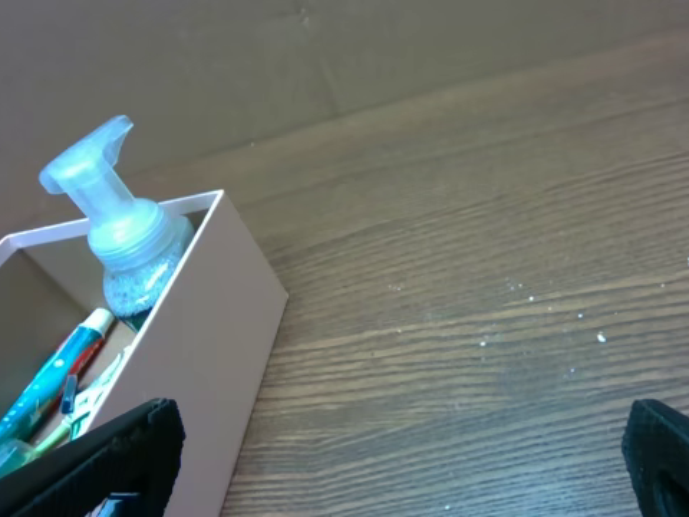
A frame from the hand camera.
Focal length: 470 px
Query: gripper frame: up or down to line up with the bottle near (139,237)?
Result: down
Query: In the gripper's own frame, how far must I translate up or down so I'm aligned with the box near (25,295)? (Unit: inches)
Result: 3.9 inches down
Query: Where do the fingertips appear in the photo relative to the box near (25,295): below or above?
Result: below
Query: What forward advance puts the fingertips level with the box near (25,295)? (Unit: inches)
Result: roughly 9.0 inches
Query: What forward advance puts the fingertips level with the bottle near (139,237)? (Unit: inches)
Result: roughly 6.6 inches
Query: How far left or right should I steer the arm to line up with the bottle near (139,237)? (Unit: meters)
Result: 0.144 meters to the left
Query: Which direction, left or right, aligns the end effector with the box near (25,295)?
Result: left
